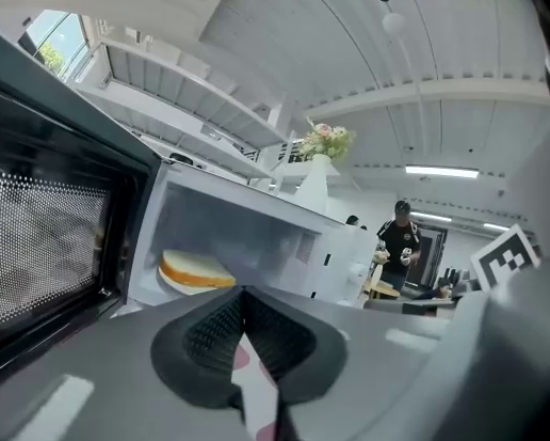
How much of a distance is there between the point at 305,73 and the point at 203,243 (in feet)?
7.752

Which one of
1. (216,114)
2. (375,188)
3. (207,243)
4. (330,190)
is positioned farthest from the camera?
(330,190)

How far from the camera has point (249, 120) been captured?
4.401ft

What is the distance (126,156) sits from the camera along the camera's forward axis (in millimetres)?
112

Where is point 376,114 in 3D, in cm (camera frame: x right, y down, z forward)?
(151.9, -146.7, 190.2)

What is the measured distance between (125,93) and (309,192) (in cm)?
197.2

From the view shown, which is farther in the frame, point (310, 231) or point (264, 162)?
point (264, 162)

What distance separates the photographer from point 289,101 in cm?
207.9

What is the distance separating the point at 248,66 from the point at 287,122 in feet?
3.075

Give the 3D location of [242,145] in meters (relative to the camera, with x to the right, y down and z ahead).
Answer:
(-0.399, -0.961, 1.903)

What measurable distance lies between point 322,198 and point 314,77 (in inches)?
85.37

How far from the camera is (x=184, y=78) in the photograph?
851mm

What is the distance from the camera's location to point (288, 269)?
0.359m

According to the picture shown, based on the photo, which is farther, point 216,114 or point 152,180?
point 216,114

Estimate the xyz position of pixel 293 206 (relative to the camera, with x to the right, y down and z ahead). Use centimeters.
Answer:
(3.2, -2.3, 27.3)

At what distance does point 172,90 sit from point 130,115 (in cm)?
47.7

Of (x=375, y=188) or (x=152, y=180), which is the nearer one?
(x=152, y=180)

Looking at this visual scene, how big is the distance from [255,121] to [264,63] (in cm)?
112.1

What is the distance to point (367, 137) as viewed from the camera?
2.482 meters

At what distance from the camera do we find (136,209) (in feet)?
0.525

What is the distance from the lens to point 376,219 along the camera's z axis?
391.6 centimetres

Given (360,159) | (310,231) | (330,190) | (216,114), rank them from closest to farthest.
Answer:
(310,231), (216,114), (360,159), (330,190)

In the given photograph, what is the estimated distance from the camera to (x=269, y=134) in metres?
1.534
